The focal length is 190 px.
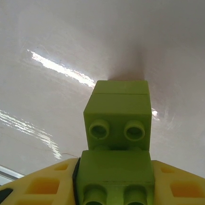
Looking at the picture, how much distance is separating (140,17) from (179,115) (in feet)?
0.297

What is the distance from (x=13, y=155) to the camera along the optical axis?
0.227 metres

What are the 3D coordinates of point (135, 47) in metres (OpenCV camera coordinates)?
(0.026, -0.043, 0.143)

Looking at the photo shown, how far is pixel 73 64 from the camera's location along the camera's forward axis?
0.158 metres

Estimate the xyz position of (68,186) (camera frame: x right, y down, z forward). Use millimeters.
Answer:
(-12, 30, 68)

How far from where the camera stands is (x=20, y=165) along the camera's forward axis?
234 millimetres

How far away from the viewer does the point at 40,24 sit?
0.481 feet

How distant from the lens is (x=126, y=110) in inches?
3.42

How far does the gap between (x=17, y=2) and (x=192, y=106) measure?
163 millimetres

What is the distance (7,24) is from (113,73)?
0.306ft

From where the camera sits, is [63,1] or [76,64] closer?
[63,1]

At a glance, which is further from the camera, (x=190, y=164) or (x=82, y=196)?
(x=190, y=164)

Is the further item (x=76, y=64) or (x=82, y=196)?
(x=76, y=64)

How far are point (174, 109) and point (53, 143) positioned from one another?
5.19 inches

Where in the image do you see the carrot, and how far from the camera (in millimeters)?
(118, 116), 85 millimeters

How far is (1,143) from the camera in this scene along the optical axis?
0.722ft

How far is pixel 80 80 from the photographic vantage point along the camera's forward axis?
0.539 ft

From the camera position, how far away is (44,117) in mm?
191
